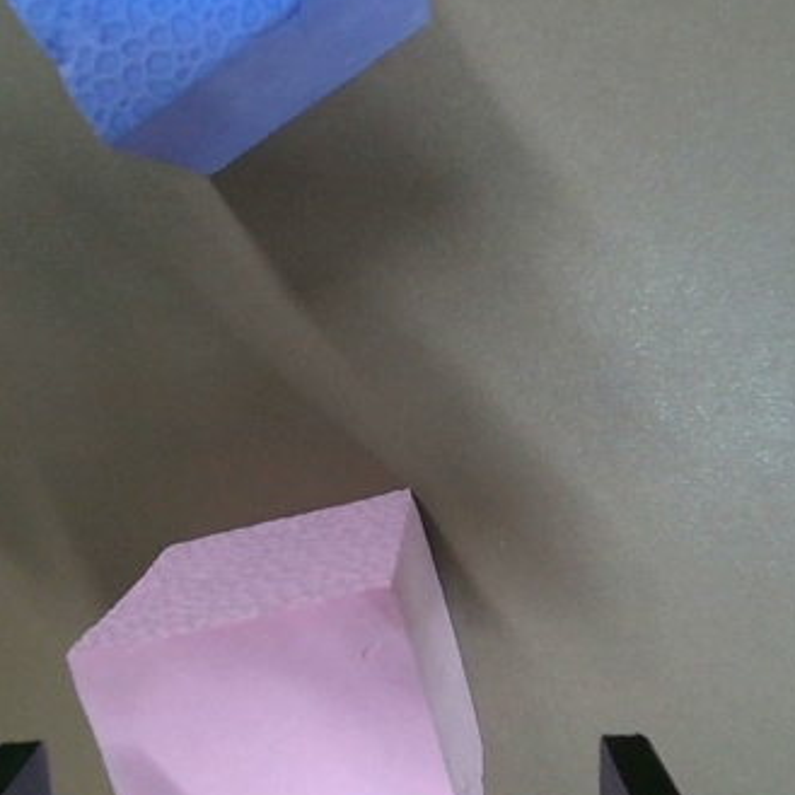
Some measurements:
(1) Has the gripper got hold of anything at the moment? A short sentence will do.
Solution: No, the gripper doesn't appear to be holding anything.
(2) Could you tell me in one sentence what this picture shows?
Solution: A pink block and a partly visible blue block with a bumpy pebbled face rest on a brownish-grey surface, with dark gripper tips showing at the bottom corners.
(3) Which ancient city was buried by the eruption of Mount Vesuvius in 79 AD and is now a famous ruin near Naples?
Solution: Pompeii
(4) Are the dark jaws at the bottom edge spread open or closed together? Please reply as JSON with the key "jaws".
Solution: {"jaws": "open"}
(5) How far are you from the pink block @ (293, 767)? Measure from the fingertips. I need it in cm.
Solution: 1.0cm
